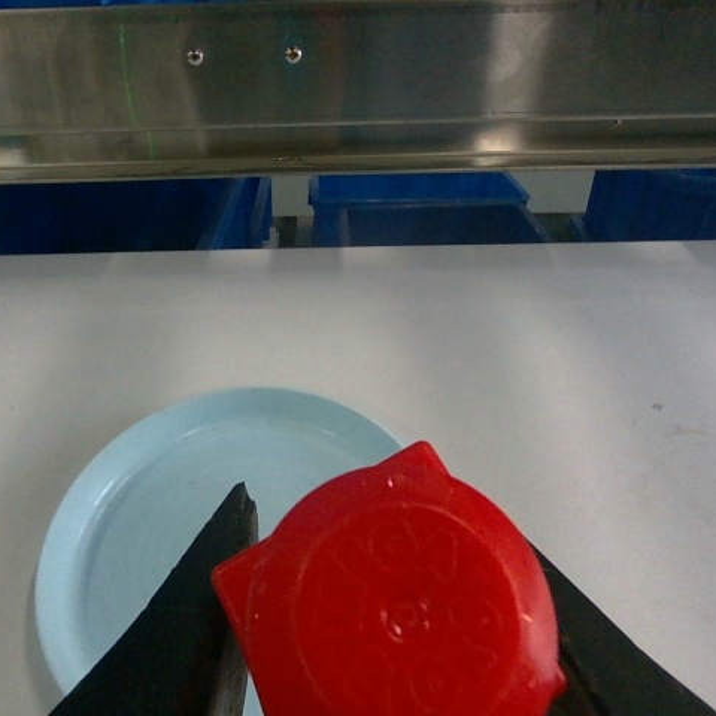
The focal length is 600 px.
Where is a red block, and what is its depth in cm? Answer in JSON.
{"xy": [391, 595], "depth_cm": 6.3}
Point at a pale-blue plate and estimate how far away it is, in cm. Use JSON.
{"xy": [137, 522], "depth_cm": 29.1}
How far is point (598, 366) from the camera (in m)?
0.38
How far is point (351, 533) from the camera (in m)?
0.07
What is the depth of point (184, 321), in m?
0.41
